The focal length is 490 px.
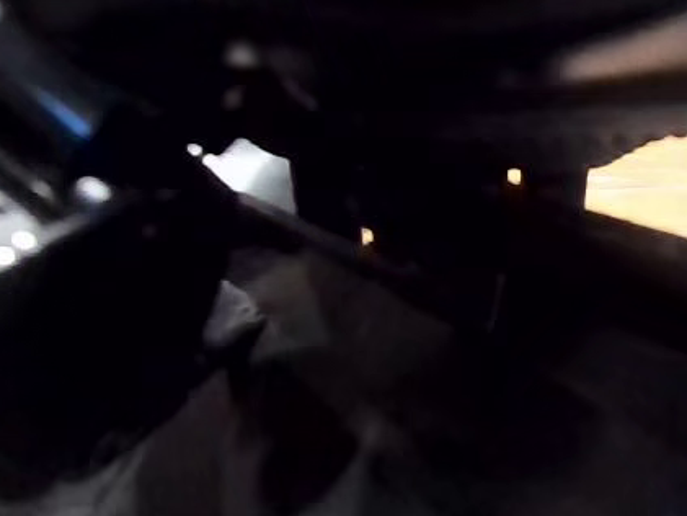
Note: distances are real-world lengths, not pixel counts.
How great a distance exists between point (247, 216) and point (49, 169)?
0.183 ft

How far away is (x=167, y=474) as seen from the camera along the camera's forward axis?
0.132 meters

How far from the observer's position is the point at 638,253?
81 millimetres

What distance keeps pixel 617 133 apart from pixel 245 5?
4.1cm

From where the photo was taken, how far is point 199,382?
10.0 centimetres

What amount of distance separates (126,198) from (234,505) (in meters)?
0.090

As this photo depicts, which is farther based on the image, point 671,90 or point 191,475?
point 191,475

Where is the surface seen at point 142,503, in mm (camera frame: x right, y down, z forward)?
(-49, 62, 128)

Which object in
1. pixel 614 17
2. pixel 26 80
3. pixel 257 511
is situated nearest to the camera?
pixel 614 17

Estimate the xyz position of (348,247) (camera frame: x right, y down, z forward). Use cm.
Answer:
(0.2, -0.2, 11.0)

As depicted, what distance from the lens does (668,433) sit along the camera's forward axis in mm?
96

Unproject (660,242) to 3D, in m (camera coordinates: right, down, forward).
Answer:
(0.056, -0.003, 0.080)

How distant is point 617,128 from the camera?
5.2 centimetres

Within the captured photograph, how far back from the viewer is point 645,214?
0.600ft

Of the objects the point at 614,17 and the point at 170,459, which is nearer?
the point at 614,17

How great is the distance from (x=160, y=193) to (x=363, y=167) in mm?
27

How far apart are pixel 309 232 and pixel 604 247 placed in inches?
2.41

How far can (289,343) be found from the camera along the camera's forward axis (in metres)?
0.161

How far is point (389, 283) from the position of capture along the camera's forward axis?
10.8 cm

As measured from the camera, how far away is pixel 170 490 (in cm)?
12.8

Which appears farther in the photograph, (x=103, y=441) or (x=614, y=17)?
(x=103, y=441)

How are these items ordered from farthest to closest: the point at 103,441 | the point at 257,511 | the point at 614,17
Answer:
the point at 257,511 > the point at 103,441 > the point at 614,17
